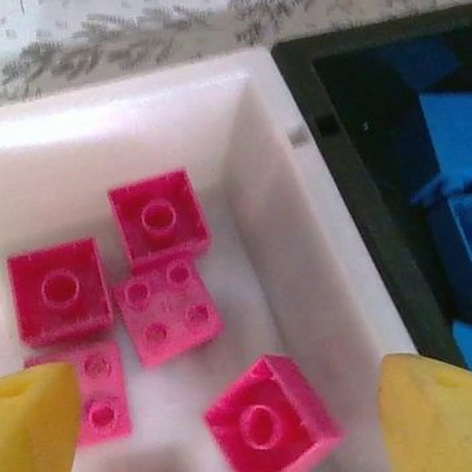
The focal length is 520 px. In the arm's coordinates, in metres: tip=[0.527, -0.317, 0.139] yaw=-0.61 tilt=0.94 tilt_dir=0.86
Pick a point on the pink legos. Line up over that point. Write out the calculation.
Pink legos: pixel (161, 217)
Going straight down, the gripper lands at: (188, 425)
Offset right in the picture ≈ -0.013 m
Offset up in the picture ≈ 0.073 m
Picture right, in the arm's axes = (cos(yaw), sin(yaw)) = (cos(-0.61), sin(-0.61)) = (0.820, -0.573)
Picture up, in the arm's axes = (-sin(yaw), cos(yaw)) = (0.573, 0.820)
Move = offset right × picture right + offset up × picture up = -0.013 × (0.820, -0.573) + 0.073 × (0.573, 0.820) = (0.031, 0.067) m
New position = tip + move = (0.527, -0.317) + (0.031, 0.067) = (0.558, -0.250) m
Length of the move = √(0.031² + 0.067²) = 0.074 m
Lined up before moving (within 0.02 m)? 0.074 ≥ 0.02, so no
